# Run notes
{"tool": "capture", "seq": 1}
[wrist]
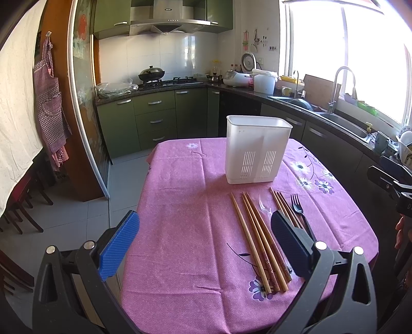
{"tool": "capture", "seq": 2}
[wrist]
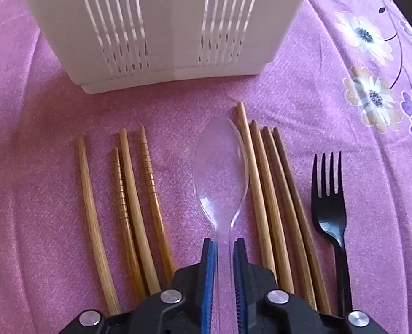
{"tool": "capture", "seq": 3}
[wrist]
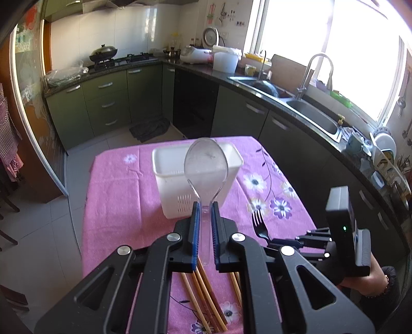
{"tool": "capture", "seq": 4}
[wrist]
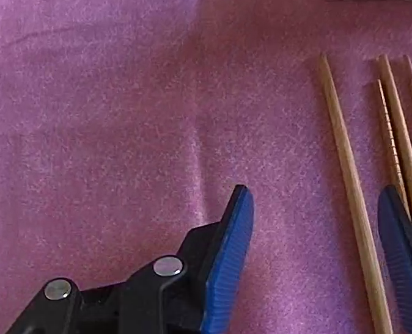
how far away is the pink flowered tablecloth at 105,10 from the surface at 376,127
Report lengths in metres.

around 0.14 metres

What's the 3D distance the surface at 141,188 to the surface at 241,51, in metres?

around 0.07 metres

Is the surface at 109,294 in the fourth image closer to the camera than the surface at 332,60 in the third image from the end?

yes

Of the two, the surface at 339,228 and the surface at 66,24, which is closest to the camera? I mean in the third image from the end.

the surface at 66,24

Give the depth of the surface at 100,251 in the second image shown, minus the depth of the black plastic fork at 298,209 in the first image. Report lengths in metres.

-0.17 metres

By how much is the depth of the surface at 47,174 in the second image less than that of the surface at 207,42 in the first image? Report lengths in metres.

1.68 metres

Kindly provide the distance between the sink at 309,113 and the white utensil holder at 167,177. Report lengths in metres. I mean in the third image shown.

around 1.10 metres

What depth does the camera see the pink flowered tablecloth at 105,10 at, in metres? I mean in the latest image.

around 0.18 metres

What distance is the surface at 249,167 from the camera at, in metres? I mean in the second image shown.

around 0.15 metres

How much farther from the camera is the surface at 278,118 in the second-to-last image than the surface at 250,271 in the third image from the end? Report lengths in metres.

0.64 metres

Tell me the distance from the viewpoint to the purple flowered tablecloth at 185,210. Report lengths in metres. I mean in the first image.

around 0.32 metres

